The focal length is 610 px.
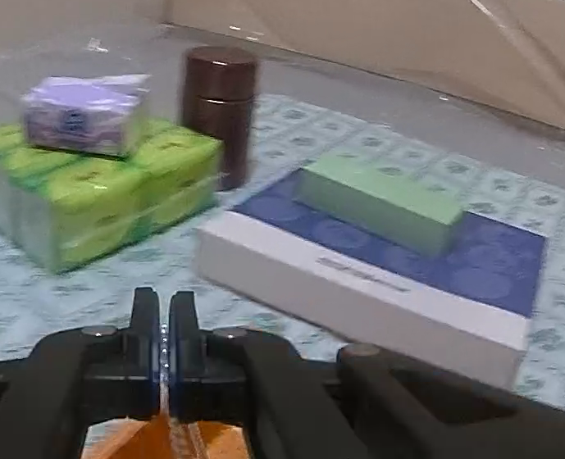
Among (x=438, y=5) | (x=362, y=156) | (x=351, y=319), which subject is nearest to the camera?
(x=351, y=319)

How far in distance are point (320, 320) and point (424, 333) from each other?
0.104 m

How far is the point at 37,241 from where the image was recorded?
61.1 cm

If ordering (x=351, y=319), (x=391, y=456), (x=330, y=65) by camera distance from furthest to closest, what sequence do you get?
(x=330, y=65)
(x=351, y=319)
(x=391, y=456)

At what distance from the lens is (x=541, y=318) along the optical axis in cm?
66.0

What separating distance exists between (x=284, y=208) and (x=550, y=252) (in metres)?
0.405

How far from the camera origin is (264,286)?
1.999 ft

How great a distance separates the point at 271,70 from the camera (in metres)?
1.469

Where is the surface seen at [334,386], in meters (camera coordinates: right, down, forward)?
(0.009, 0.025, 0.094)

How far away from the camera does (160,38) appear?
5.569 feet

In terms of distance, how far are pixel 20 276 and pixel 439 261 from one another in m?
0.439

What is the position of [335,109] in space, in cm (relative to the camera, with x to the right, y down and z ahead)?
(11.3, -24.5, 124.9)

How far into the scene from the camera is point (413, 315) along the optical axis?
547mm

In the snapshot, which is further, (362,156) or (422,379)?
(362,156)

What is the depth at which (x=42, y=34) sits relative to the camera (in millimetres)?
1463

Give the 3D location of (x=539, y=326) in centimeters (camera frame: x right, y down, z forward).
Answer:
(29.3, 11.4, 64.4)

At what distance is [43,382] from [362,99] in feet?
4.336

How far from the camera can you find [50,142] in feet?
2.190

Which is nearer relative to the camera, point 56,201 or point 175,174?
point 56,201

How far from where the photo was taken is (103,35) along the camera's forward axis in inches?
62.10

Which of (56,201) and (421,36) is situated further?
(421,36)

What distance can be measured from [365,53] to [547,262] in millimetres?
879

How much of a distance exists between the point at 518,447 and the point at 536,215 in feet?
3.020
